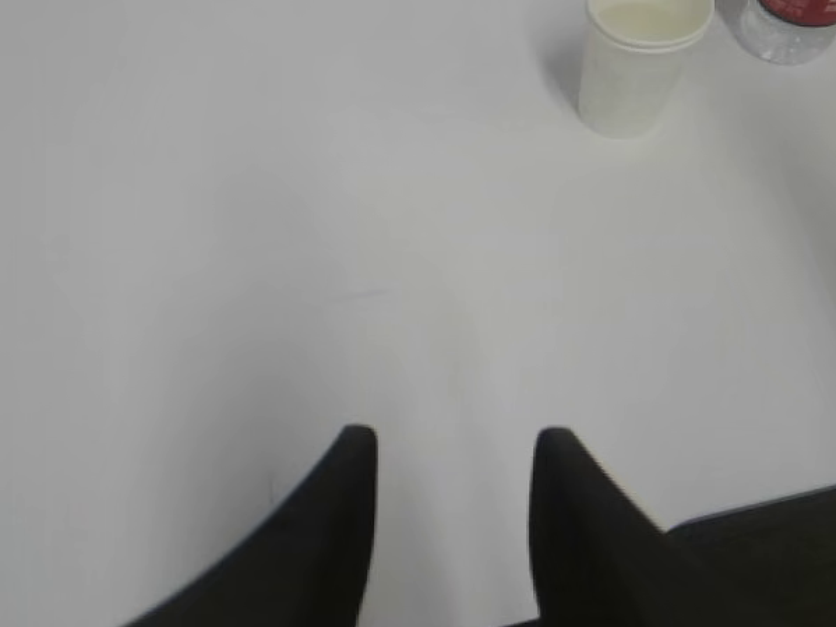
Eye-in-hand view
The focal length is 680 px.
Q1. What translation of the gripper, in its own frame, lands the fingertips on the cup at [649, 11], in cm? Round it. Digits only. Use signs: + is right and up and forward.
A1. +11, +7, +32

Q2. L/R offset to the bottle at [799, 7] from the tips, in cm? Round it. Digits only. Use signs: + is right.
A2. +21

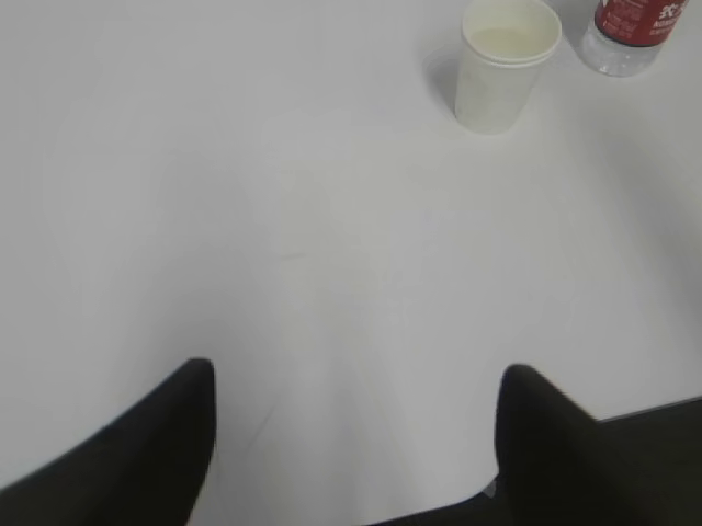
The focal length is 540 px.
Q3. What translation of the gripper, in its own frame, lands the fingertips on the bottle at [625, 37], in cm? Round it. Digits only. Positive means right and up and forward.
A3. +21, +7, +36

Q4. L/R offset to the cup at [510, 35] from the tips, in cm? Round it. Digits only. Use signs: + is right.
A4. +11

